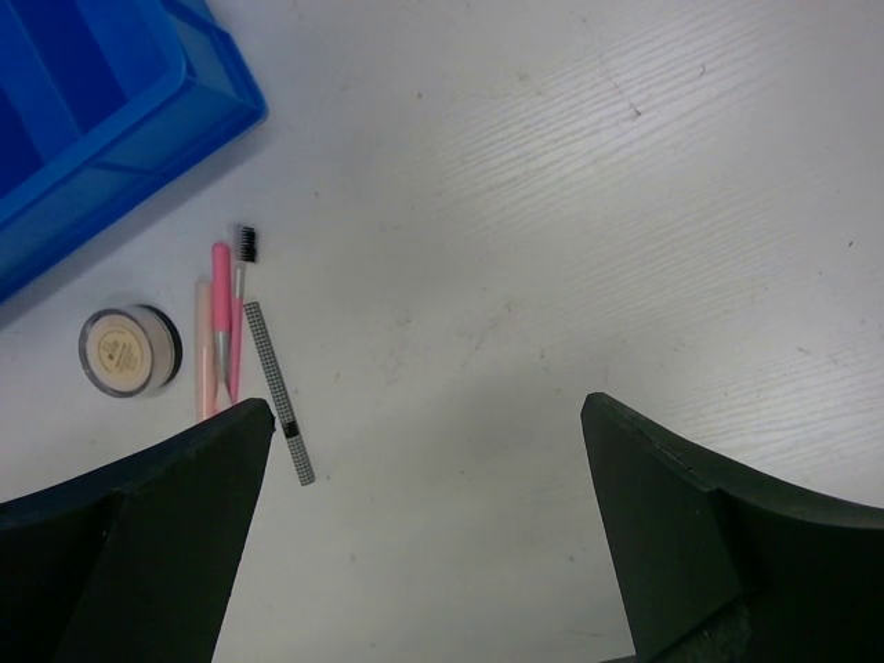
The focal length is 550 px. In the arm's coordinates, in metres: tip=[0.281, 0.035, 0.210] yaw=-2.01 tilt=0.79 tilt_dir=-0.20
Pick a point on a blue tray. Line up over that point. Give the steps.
Blue tray: pixel (105, 65)
Spot straight below the gripper: (510, 332)
Offset right in the image ≈ -0.257 m
Offset up in the image ≈ 0.172 m
Image right, in the arm's axes = (cos(yaw), sin(yaw)) = (cos(-2.01), sin(-2.01)) = (-0.425, -0.905)
Image up, in the arm's axes = (-sin(yaw), cos(yaw)) = (0.905, -0.425)
Move = offset right × image right + offset up × image up = -0.257 × (-0.425, -0.905) + 0.172 × (0.905, -0.425) = (0.265, 0.159) m
New position = tip + move = (0.281, 0.035) + (0.265, 0.159) = (0.546, 0.194) m
Distance to move = √(0.265² + 0.159²) = 0.309 m
Lined up before moving (within 0.02 m)? 0.309 ≥ 0.02, so no
